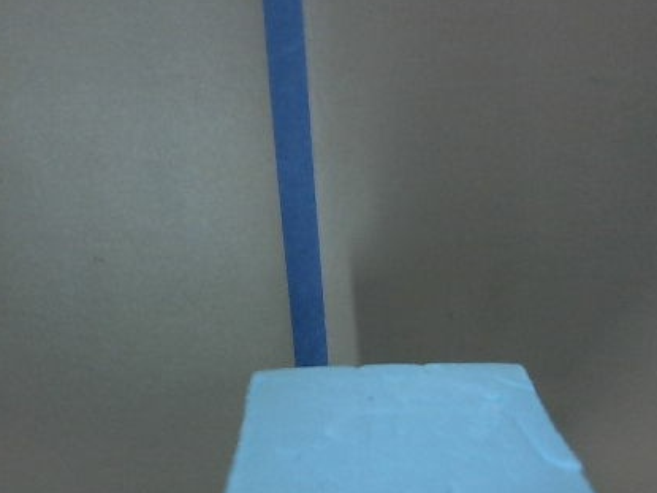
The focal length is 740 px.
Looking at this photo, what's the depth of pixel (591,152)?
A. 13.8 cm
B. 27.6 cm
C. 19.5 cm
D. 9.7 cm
C
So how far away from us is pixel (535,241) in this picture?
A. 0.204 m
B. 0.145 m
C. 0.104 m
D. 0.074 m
A
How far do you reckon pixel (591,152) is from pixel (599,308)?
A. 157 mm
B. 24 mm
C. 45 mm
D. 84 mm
C
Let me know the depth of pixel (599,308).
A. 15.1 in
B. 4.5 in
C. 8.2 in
C
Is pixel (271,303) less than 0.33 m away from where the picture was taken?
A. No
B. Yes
B
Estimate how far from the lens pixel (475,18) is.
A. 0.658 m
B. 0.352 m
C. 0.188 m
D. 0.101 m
C
